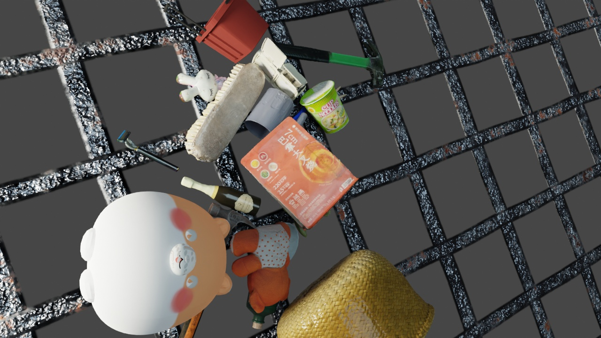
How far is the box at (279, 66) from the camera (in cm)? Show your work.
Edge pixels: (258, 50), (299, 94)
Real size parallel to the image plane: about 14.2 cm
Size in the image = sqrt((299 - 258)^2 + (94 - 50)^2) = 60 px
Focal length: about 430 px
Depth = focal length * real size / size in the image = 430 * 14.2 / 60 = 101.8 cm
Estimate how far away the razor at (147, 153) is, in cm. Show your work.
Edge pixels: (120, 133), (176, 171)
Real size parallel to the image plane: about 14.9 cm
Size in the image = sqrt((176 - 120)^2 + (171 - 133)^2) = 68 px
Depth = focal length * real size / size in the image = 430 * 14.9 / 68 = 94.2 cm
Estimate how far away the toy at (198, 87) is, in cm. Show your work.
Edge pixels: (176, 77), (226, 79)
Real size parallel to the image plane: about 11.9 cm
Size in the image = sqrt((226 - 176)^2 + (79 - 77)^2) = 50 px
Depth = focal length * real size / size in the image = 430 * 11.9 / 50 = 102.3 cm
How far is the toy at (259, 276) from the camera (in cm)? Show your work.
Edge pixels: (261, 226), (261, 313)
Real size parallel to the image plane: about 18.3 cm
Size in the image = 313 - 226 = 87 px
Depth = focal length * real size / size in the image = 430 * 18.3 / 87 = 90.4 cm
